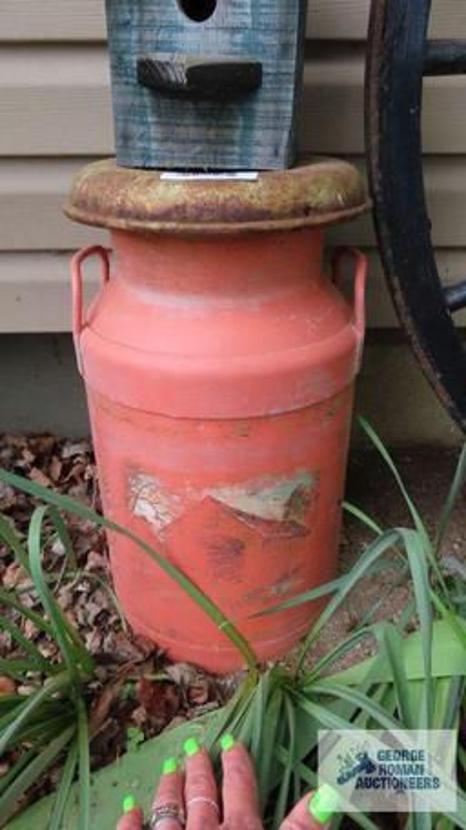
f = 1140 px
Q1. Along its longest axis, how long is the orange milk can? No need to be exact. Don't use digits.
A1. two feet

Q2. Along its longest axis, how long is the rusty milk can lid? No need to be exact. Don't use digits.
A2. one foot

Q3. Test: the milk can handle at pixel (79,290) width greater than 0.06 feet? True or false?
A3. true

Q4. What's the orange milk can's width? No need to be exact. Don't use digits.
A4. one foot

